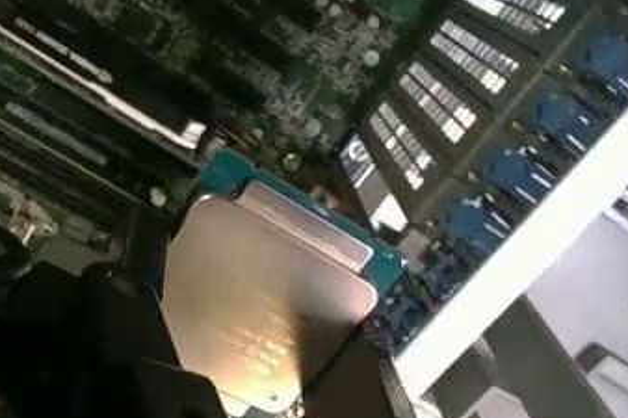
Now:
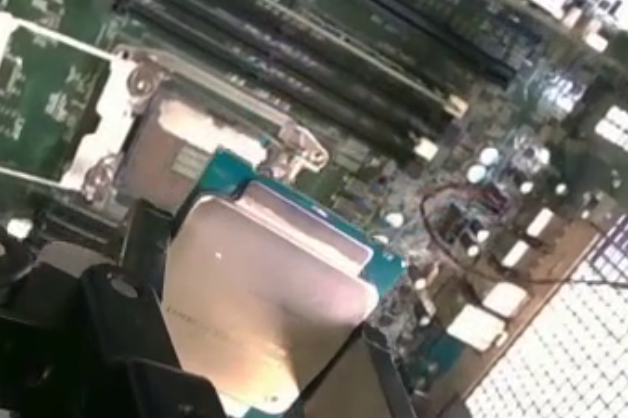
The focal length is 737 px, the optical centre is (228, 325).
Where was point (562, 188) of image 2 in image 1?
hidden
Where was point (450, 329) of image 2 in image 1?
hidden
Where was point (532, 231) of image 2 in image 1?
hidden
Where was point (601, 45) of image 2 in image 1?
hidden
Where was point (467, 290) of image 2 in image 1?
hidden
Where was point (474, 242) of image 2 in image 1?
hidden
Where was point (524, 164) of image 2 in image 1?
hidden
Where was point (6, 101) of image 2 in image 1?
out of view
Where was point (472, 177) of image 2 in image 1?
hidden
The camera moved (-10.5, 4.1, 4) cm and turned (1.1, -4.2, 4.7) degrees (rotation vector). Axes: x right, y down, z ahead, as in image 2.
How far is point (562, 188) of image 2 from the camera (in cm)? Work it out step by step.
Match in image 1: hidden, so can't triangulate
Depth ≈ 32.6 cm
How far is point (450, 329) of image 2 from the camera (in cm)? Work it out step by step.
Match in image 1: hidden, so can't triangulate
Depth ≈ 34.4 cm
